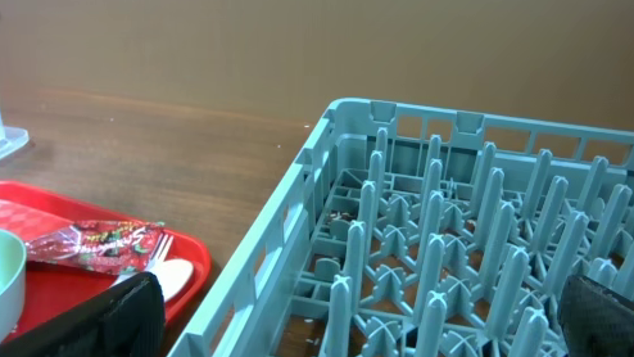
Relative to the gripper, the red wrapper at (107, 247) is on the left.
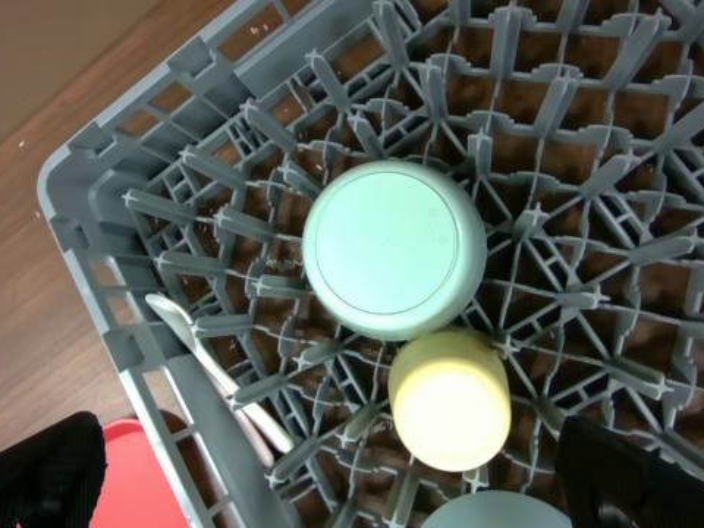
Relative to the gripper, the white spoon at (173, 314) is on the left.
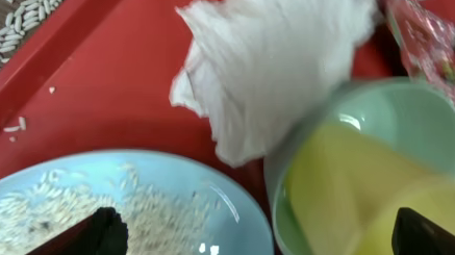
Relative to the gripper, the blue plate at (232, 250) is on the left.
